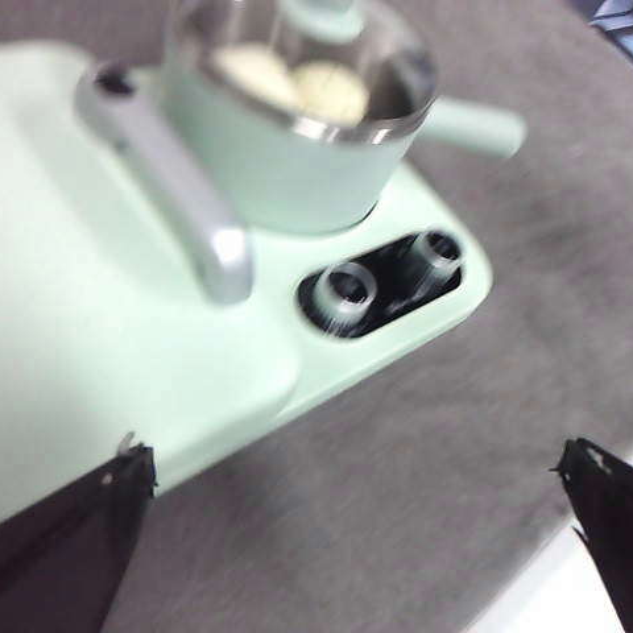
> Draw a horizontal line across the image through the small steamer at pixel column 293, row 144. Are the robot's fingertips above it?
No.
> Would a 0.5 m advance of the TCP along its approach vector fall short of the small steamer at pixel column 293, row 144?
no
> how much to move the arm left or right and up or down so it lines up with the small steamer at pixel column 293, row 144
Shift 0.035 m left and 0.046 m up.
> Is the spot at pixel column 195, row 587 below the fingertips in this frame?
Yes.
